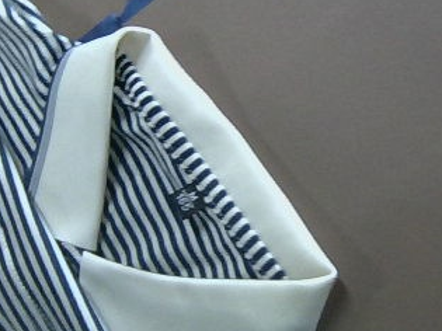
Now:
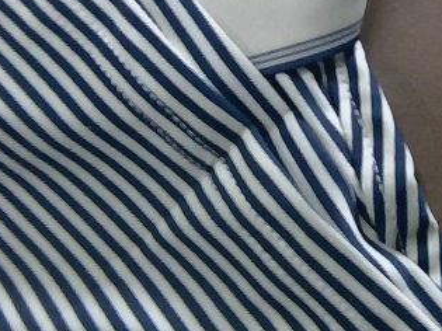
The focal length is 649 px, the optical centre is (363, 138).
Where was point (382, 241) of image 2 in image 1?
out of view
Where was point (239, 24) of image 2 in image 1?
out of view
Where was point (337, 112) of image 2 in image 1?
out of view
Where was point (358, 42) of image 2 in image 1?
out of view
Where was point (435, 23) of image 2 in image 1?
out of view
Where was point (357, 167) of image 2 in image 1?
out of view
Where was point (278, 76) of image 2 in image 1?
out of view
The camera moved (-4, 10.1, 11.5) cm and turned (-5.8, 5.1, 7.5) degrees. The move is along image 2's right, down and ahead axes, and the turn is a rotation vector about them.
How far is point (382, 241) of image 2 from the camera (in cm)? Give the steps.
Match in image 1: out of view, so can't triangulate
Depth ≈ 18.5 cm
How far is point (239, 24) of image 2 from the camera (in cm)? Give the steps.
Match in image 1: out of view, so can't triangulate
Depth ≈ 18.2 cm
